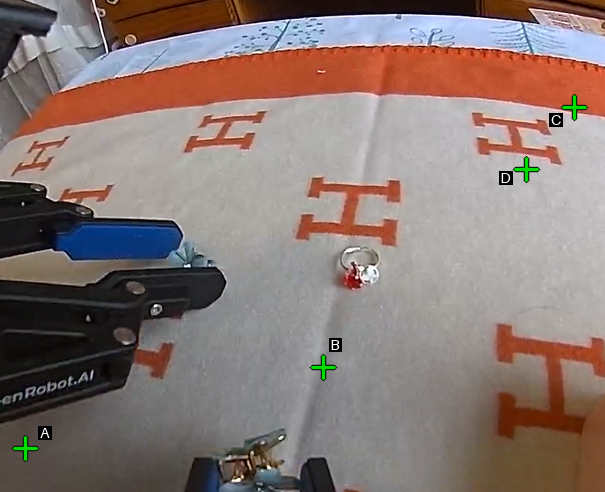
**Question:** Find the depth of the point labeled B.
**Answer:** ~16.9 cm

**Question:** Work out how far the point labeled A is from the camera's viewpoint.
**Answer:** ~16.6 cm

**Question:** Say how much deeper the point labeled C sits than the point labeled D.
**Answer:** ~3.5 cm

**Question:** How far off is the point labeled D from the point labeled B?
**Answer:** ~14.8 cm

